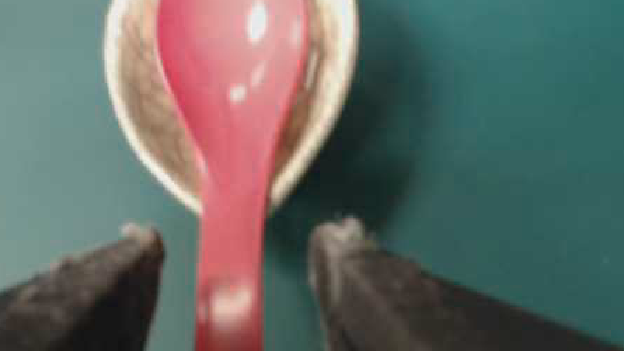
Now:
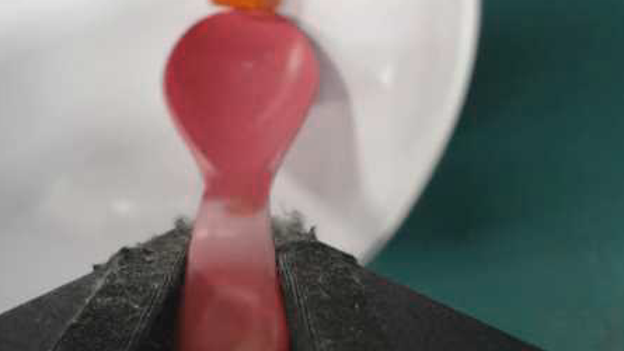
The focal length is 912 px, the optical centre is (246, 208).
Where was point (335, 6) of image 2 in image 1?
out of view
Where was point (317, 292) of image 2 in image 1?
on the gripper
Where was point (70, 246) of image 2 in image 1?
out of view
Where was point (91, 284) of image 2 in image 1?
on the gripper
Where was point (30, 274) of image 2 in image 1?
out of view
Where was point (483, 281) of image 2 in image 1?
out of view
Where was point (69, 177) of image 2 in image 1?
out of view
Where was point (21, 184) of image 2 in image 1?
out of view
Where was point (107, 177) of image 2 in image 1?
out of view
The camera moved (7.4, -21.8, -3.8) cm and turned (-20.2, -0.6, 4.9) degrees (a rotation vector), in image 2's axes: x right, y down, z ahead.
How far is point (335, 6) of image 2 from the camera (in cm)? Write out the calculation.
In image 1: out of view, so can't triangulate
Depth by eye ~ 22.6 cm
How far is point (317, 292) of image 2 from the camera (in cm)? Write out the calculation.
In image 1: it moves with the camera, so can't triangulate
Depth by eye ~ 11.2 cm
